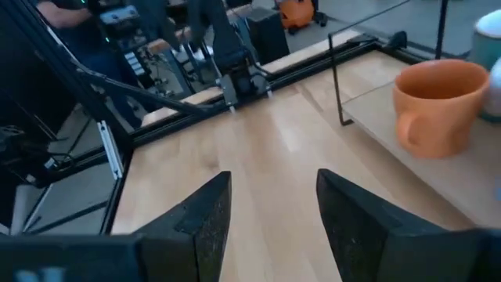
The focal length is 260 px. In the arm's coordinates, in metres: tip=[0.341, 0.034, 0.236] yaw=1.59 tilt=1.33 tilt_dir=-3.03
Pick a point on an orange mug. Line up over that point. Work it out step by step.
Orange mug: at (438, 106)
Spot straight below the gripper: below the image
Gap right in the image ≈ 0.155 m
Gap up in the image ≈ 0.155 m
Image right, in the arm's axes = (cos(yaw), sin(yaw)) = (cos(1.59), sin(1.59)) = (-0.019, 1.000)
Image up, in the arm's axes = (-sin(yaw), cos(yaw)) = (-1.000, -0.019)
Move = gap right × image right + gap up × image up = 0.155 × (-0.019, 1.000) + 0.155 × (-1.000, -0.019) = (-0.158, 0.152) m
Target = tip + move = (0.341, 0.034) + (-0.158, 0.152) = (0.183, 0.186) m
Distance to move = √((-0.158)² + 0.152²) = 0.219 m
Lined up before the move (within 0.02 m)? 0.219 ≥ 0.02, so no
